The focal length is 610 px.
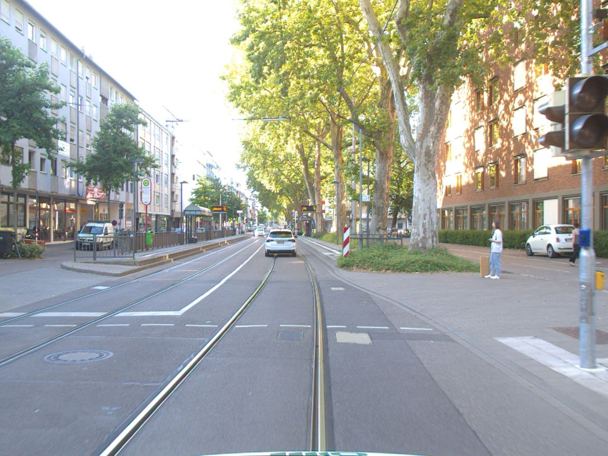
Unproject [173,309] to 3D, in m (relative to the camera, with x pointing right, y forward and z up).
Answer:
(-2.46, 11.46, -1.47)

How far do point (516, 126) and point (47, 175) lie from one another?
3305cm

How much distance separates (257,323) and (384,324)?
81.0 inches

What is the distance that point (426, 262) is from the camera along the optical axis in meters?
20.2

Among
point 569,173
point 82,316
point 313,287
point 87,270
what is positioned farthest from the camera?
point 569,173

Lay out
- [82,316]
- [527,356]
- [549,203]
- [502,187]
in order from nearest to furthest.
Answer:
[527,356]
[82,316]
[549,203]
[502,187]

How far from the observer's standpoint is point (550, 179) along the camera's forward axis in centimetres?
3729

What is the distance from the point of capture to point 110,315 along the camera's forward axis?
36.1ft

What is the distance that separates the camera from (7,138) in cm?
2616

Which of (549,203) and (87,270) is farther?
(549,203)

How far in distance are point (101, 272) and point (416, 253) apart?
416 inches

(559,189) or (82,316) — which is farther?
(559,189)

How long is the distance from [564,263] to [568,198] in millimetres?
12820

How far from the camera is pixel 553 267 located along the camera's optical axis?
2252 centimetres

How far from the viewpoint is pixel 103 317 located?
10.6 metres

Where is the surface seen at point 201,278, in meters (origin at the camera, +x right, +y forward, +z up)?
(-3.10, 18.53, -1.46)

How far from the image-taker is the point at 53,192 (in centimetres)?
4443

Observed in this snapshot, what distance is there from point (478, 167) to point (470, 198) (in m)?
3.31

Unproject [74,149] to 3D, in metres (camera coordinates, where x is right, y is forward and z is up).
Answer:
(-18.57, 49.17, 6.05)

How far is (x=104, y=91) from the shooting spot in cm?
5721

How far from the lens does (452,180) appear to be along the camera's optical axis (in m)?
57.3

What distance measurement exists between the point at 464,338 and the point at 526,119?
116ft

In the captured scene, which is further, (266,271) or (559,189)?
(559,189)
